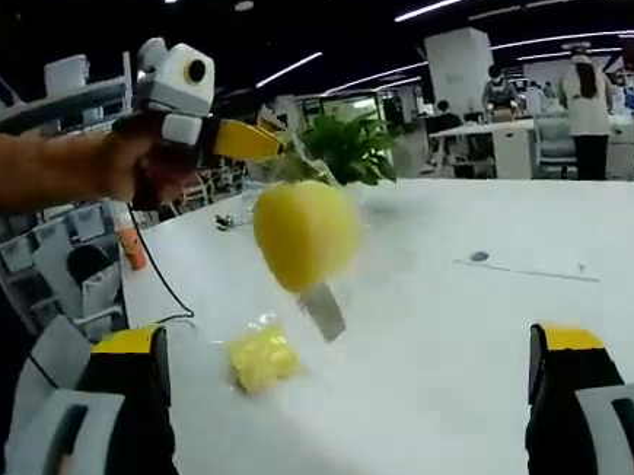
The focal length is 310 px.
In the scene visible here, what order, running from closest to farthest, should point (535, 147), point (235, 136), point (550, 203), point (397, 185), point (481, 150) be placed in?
point (235, 136) → point (550, 203) → point (397, 185) → point (535, 147) → point (481, 150)

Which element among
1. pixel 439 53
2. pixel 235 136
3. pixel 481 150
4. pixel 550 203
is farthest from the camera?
pixel 439 53

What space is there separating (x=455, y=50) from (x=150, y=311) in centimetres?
560.1

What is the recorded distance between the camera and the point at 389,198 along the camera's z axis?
3.577 ft

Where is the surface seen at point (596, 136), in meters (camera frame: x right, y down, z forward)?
(2.229, -0.732, 1.588)

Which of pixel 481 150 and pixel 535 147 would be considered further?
pixel 481 150

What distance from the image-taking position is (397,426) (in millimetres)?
269

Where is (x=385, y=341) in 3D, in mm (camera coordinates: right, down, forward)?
(92, 148, 407)

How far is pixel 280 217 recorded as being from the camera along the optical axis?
18.2cm

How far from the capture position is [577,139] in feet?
5.734

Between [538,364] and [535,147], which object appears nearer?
[538,364]

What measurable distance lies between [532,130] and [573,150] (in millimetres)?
499

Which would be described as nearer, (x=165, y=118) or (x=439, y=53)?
(x=165, y=118)

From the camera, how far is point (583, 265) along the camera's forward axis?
0.381m

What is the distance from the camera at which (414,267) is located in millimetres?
582

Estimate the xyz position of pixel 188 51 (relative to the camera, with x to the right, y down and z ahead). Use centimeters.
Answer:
(-12.7, -16.9, 23.3)

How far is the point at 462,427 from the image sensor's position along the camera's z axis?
23.9 cm

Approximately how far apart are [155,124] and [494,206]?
2.750 feet

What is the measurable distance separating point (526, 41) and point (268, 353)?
632.0 cm

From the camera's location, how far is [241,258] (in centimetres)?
84.6

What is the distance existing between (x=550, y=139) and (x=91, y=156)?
3.339m

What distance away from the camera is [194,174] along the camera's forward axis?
0.286 m

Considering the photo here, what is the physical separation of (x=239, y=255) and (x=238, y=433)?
2.029ft
